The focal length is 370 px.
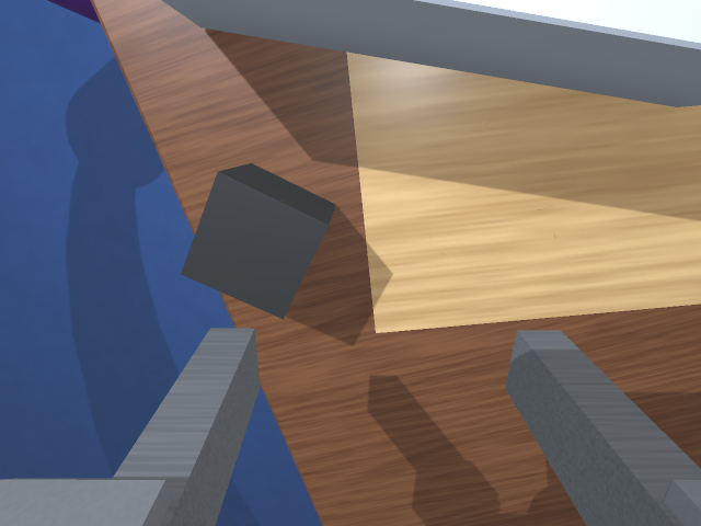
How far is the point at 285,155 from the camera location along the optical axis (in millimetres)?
135

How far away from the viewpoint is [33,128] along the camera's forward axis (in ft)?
2.87

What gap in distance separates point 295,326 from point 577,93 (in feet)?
0.44

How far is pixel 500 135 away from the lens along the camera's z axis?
0.13 metres

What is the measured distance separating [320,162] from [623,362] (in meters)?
0.15

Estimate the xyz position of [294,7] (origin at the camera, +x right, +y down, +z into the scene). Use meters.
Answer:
(-0.013, -0.059, 0.085)

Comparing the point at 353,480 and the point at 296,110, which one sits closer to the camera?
the point at 296,110

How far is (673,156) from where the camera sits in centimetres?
13.2

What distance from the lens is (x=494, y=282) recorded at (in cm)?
14.9

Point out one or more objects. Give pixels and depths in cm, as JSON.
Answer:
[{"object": "cube", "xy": [256, 238], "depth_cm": 11.0}]

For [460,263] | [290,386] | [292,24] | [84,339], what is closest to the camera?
[292,24]

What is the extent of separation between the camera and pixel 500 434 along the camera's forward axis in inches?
6.86

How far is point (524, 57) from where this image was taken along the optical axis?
0.10 metres

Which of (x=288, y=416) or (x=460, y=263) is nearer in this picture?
(x=460, y=263)

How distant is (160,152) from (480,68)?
11.4 cm

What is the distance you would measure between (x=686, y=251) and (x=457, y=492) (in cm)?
14.8

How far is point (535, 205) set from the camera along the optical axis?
5.46 inches

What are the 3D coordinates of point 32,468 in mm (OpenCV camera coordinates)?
(-1050, 678, 1223)
